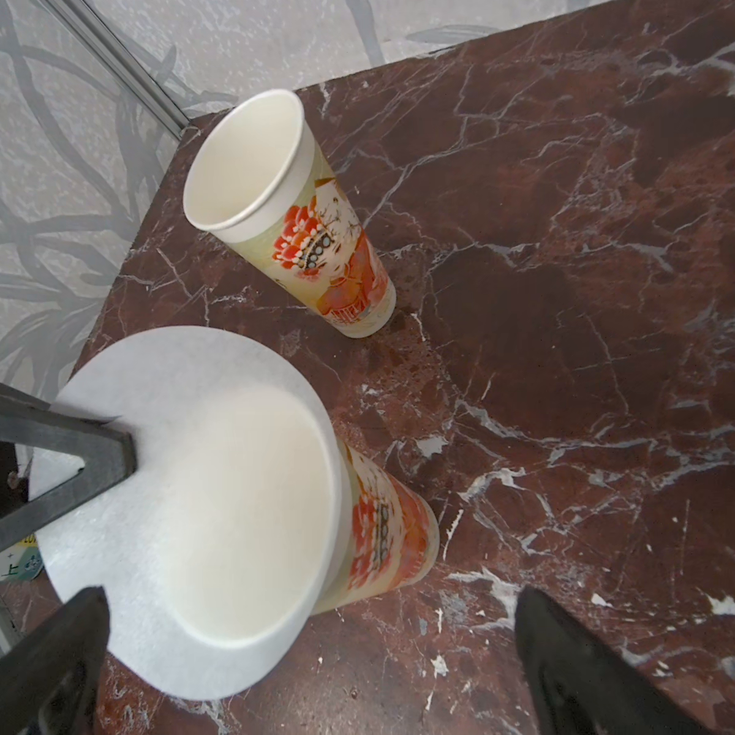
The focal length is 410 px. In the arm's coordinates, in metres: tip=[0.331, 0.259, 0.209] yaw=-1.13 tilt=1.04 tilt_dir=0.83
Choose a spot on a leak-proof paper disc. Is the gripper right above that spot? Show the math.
Leak-proof paper disc: pixel (191, 446)
Where the gripper would land: (491, 596)
Error right in the picture ≈ -0.062 m
Error up in the picture ≈ 0.048 m
Picture right, in the arm's axes = (cos(yaw), sin(yaw)) = (cos(-1.13), sin(-1.13)) = (0.427, -0.904)
Picture up, in the arm's axes = (-sin(yaw), cos(yaw)) = (0.904, 0.427)
Move = error right × picture right + error up × picture up = -0.062 × (0.427, -0.904) + 0.048 × (0.904, 0.427) = (0.017, 0.077) m
New position = tip + move = (0.331, 0.259) + (0.017, 0.077) = (0.348, 0.336) m
Length of the move = √(0.017² + 0.077²) = 0.079 m
Lined up (within 0.02 m)? 0.079 ≥ 0.02, so no
